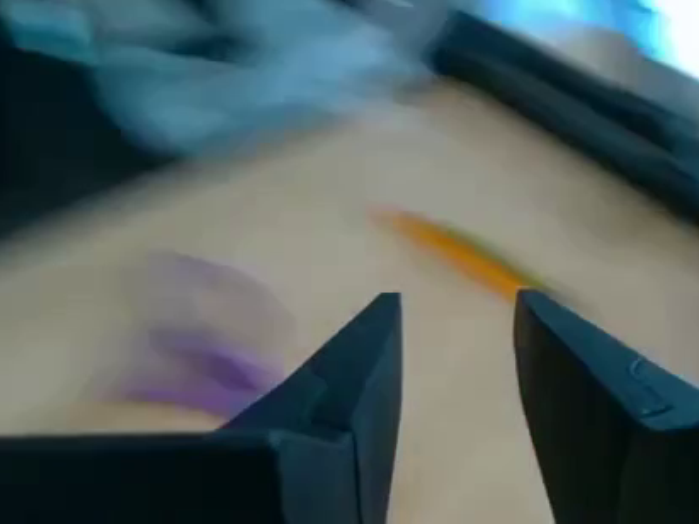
Can you see if the orange pencil near (x=465, y=257) is left of the fingertips? no
Does the TCP fall short of the orange pencil near (x=465, y=257) after 10 in along its heading? no
